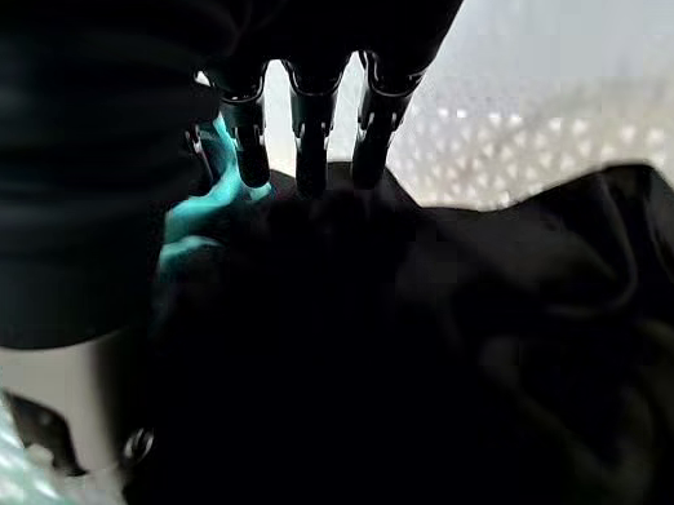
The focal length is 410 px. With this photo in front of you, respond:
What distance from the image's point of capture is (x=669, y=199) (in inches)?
7.37

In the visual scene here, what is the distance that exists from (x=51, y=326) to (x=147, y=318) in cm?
2.0

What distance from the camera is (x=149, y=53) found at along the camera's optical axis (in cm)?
4.8

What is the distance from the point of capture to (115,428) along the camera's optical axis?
0.292 feet

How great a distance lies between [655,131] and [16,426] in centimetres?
27.2

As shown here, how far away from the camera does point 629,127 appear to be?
0.711 ft

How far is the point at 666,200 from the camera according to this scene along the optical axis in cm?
18.5

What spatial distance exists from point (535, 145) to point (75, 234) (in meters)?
0.237

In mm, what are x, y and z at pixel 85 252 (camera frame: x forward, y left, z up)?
(62, 40, 0)

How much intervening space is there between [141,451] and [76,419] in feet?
0.085

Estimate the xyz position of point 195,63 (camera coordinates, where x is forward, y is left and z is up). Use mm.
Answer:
(55, 19, 25)

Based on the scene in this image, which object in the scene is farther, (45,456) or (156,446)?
(156,446)

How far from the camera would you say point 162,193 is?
0.061 meters

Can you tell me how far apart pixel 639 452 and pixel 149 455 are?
0.132 m

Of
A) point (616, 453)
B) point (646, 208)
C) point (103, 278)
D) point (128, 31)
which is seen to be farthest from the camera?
point (646, 208)

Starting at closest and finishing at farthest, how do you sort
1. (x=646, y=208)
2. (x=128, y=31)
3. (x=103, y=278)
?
(x=128, y=31) < (x=103, y=278) < (x=646, y=208)

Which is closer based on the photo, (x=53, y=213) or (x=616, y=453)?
(x=53, y=213)

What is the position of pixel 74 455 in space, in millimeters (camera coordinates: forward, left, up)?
(87, 62, -48)

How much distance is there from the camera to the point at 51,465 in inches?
3.45

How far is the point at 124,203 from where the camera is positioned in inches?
2.29

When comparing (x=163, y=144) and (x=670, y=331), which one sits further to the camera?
(x=670, y=331)

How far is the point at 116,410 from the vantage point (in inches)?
3.42

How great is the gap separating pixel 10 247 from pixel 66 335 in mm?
32
